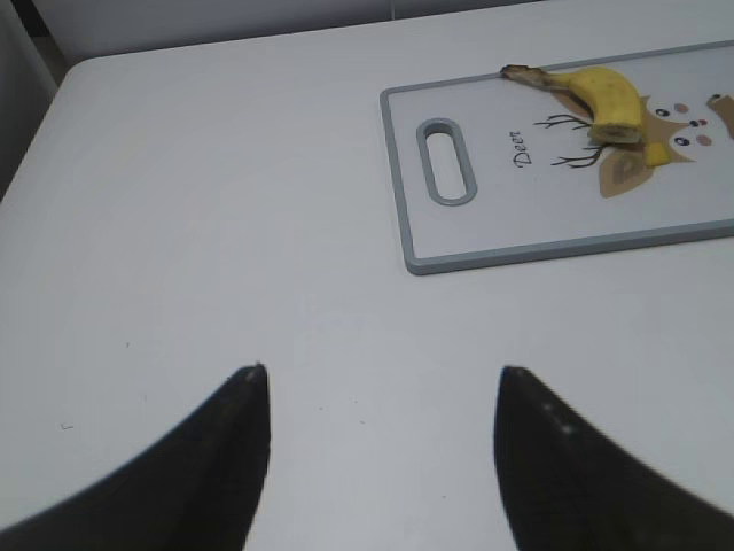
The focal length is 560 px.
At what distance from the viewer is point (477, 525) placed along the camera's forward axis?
30.5cm

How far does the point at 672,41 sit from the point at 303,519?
1.789 ft

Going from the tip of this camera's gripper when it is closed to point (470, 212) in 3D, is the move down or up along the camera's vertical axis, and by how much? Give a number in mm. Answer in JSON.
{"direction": "up", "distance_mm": 67}

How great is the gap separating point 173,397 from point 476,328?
0.207m

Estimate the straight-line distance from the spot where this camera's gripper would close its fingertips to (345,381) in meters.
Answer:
0.252

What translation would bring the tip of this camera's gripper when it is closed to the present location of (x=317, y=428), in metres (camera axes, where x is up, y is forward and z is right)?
(-0.073, 0.229, -0.035)

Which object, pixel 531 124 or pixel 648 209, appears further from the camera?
pixel 531 124

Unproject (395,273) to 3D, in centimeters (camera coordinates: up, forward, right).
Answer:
(-1.2, 41.7, 1.8)

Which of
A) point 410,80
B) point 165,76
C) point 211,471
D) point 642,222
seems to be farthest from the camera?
point 165,76

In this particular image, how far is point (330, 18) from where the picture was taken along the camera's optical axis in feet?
2.171

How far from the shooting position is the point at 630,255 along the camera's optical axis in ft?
1.327

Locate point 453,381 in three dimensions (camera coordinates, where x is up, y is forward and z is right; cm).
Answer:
(-7.9, 35.9, 5.3)

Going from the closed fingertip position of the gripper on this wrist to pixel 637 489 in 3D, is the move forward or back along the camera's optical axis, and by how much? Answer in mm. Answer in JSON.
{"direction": "back", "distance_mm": 46}

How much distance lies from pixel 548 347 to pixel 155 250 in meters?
0.312

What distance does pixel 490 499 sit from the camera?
12.30 inches

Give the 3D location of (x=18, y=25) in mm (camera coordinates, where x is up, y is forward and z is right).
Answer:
(255, 623, -387)

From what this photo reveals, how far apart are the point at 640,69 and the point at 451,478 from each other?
420 millimetres

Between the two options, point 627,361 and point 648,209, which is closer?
point 627,361

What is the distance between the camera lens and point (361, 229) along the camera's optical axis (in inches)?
17.67

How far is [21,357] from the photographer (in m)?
0.409

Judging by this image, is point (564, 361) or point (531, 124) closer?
point (564, 361)

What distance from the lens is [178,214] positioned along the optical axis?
0.484m

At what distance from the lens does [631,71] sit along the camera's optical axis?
0.529m

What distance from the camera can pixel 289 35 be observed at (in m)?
0.651

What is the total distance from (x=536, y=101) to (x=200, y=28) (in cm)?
39.5

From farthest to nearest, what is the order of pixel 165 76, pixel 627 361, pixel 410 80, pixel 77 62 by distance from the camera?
pixel 77 62 → pixel 165 76 → pixel 410 80 → pixel 627 361

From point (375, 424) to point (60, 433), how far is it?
0.205m
